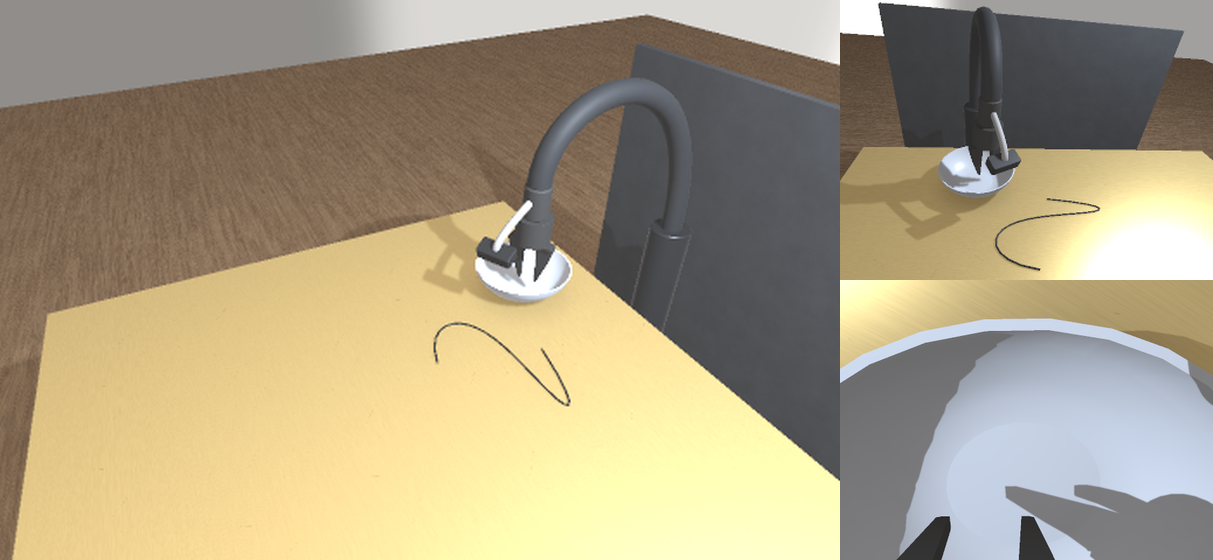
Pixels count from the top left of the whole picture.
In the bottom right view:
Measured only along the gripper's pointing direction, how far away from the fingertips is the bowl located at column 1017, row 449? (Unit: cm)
3.0 cm

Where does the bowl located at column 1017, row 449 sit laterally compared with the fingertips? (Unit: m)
right 0.011 m

